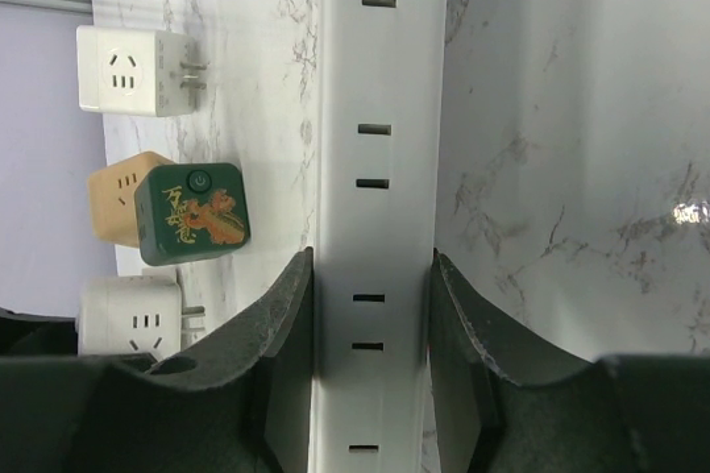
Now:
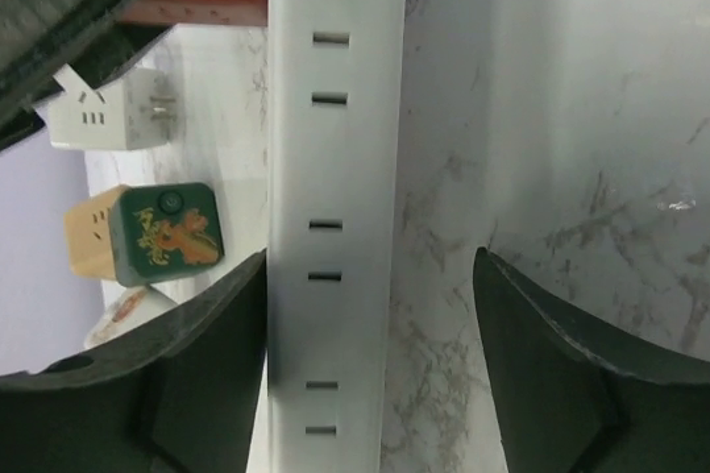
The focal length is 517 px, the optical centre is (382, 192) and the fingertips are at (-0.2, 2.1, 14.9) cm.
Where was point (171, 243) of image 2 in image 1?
[199, 222]
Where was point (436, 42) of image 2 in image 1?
[505, 18]
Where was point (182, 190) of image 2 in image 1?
[211, 169]
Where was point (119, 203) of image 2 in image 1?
[148, 179]
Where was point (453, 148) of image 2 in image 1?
[518, 131]
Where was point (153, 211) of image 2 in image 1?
[182, 189]
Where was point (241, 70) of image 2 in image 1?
[281, 40]
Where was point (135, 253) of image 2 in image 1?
[163, 231]
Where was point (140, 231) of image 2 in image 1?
[168, 209]
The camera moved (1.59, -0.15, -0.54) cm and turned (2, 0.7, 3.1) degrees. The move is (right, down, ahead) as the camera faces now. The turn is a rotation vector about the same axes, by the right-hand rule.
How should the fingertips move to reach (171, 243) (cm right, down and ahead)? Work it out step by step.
Match in image 1: (199, 222)
Lens distortion: small
Without the rotation = (199, 222) rotated by (-2, -0.7, -3.1) degrees = (194, 250)
Disparity in x = 194 − 171 = 23 px
Pixels from centre = 194 − 382 = -188 px
Depth = (focal length × move right − pixels from centre × move ahead) ÷ disparity = (517 × 1.59 − (-188) × (-0.54)) ÷ 23 = (822.03 − 101.52) ÷ 23 = 720.51 ÷ 23 = 31.3 cm
Right of the camera = (x − centre x) × depth ÷ focal length = (171 − 382) × 31.3 ÷ 517 = -12.8 cm
Down from the camera = (y − centre y) × depth ÷ focal length = (243 − 192) × 31.3 ÷ 517 = 3.1 cm
From the fingertips = (right, down, depth) − fingertips = (-12.8, 3.1, 31.3) − (-0.2, 2.1, 14.9) = (-12.6, 1.0, 16.4) cm
Between the fingers? no
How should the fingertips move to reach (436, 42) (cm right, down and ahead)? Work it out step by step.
Match in image 1: (505, 18)
Lens distortion: small
Without the rotation = (505, 18) rotated by (-2, -0.7, -3.1) degrees = (488, 32)
Disparity in x = 488 − 436 = 52 px
Pixels from centre = 488 − 382 = 106 px
Depth = (focal length × move right − pixels from centre × move ahead) ÷ disparity = (517 × 1.59 − 106 × (-0.54)) ÷ 52 = (822.03 − (-57.24)) ÷ 52 = 879.27 ÷ 52 = 16.9 cm
Right of the camera = (x − centre x) × depth ÷ focal length = (436 − 382) × 16.9 ÷ 517 = 1.8 cm
Down from the camera = (y − centre y) × depth ÷ focal length = (42 − 192) × 16.9 ÷ 517 = -4.9 cm
From the fingertips = (right, down, depth) − fingertips = (1.8, -4.9, 16.9) − (-0.2, 2.1, 14.9) = (2.0, -7.0, 2.0) cm
Between the fingers? no
